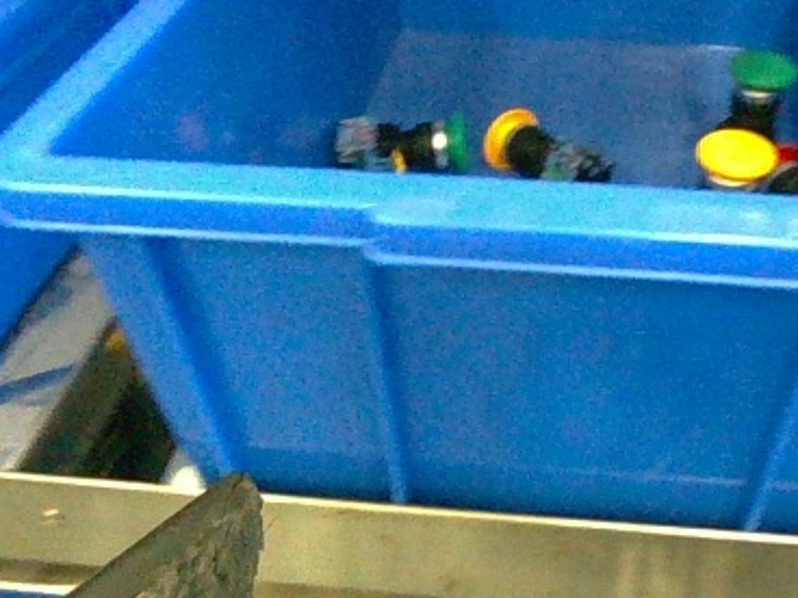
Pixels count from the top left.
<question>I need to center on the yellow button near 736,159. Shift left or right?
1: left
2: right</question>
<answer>2: right</answer>
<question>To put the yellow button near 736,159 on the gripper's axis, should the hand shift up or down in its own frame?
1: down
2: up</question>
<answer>1: down</answer>
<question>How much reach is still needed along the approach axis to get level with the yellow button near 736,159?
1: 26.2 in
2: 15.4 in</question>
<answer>2: 15.4 in</answer>
